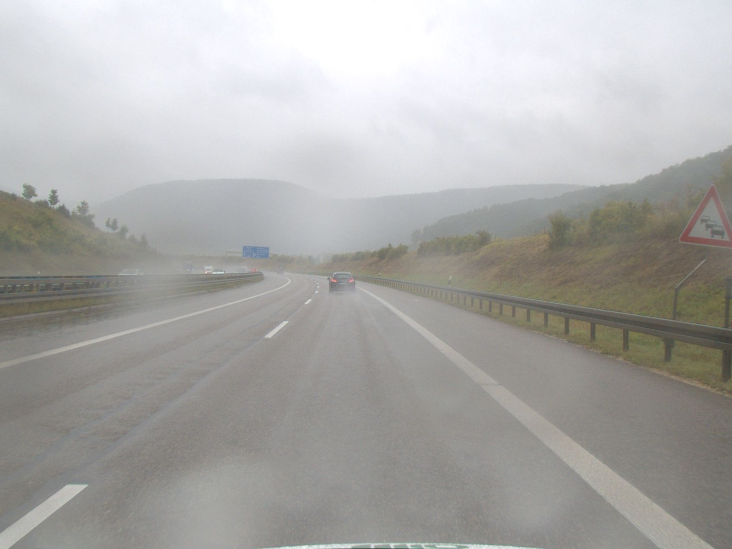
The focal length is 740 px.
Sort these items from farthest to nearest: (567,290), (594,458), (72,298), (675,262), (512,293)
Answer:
(512,293) > (567,290) > (72,298) > (675,262) > (594,458)

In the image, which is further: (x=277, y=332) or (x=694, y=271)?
(x=277, y=332)

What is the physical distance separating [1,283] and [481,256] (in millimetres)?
49507

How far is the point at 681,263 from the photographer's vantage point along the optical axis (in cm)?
1134

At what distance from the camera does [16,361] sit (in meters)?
12.5

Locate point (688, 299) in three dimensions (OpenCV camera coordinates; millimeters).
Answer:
(4924, 367, 11246)

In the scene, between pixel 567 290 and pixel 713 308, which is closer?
pixel 713 308

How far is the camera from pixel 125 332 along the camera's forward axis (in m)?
18.5

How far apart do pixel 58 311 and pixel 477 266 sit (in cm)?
4177

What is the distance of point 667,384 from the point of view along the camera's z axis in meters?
11.0

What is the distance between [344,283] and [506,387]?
128ft

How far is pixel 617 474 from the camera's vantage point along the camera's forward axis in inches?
226

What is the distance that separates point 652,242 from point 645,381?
335 centimetres

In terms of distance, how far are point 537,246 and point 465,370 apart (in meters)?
42.8

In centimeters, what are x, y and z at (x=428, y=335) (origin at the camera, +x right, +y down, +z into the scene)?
(153, 141, 1806)

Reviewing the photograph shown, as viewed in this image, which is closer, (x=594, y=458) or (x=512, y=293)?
(x=594, y=458)

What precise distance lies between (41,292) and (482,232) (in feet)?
180

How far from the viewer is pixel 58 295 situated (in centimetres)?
2621

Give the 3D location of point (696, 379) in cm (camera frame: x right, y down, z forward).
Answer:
(490, 149, 1092)

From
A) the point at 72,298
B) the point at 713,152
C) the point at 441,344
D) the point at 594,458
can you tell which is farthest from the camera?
the point at 72,298

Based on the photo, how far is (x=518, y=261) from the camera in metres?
51.8

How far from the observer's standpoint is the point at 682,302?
36.9ft

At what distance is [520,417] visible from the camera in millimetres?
7846
